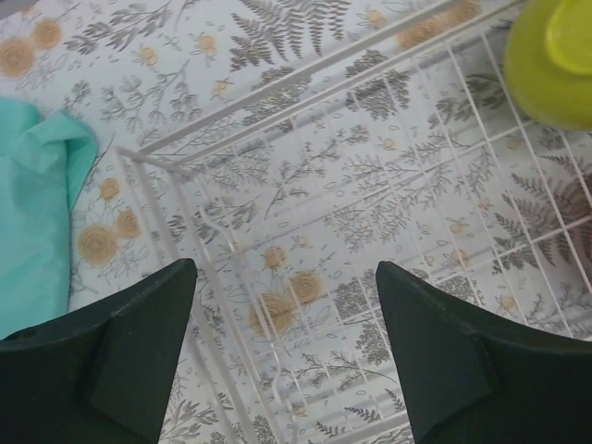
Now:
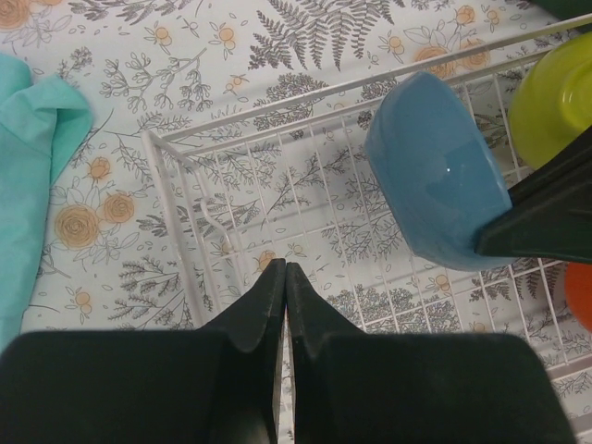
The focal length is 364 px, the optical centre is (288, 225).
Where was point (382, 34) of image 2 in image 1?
[360, 11]
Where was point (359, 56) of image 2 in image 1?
[339, 38]
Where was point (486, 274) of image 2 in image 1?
[507, 243]
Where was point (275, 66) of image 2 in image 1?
[256, 64]
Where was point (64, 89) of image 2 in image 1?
[64, 121]
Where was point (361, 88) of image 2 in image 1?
[344, 69]
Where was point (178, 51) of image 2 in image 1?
[164, 67]
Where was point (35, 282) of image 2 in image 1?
[68, 300]
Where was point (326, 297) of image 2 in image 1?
[337, 286]
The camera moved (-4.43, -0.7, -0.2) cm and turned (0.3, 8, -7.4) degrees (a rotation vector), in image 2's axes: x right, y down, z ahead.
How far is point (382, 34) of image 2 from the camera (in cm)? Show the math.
Same point in image 1: (360, 11)
Lens distortion: small
With the camera's turn undone = (360, 11) rotated by (-0.3, -8, 7.4) degrees = (334, 26)
Disparity in x = 334 - 382 = -48 px
Pixels from centre = 334 - 288 = 46 px
Depth = (focal length · move right - pixels from centre · move ahead) / disparity = (364 · (-4.43) - 46 · (-0.2)) / (-48) = (-1612.52 - (-9.2)) / (-48) = -1603.32 / (-48) = 33.4 cm
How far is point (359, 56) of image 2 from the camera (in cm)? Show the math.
Same point in image 1: (339, 38)
Lens distortion: small
With the camera's turn undone = (339, 38) rotated by (-0.3, -8, 7.4) degrees = (311, 48)
Disparity in x = 311 - 359 = -48 px
Pixels from centre = 311 - 288 = 23 px
Depth = (focal length · move right - pixels from centre · move ahead) / disparity = (364 · (-4.43) - 23 · (-0.2)) / (-48) = (-1612.52 - (-4.6)) / (-48) = -1607.92 / (-48) = 33.5 cm
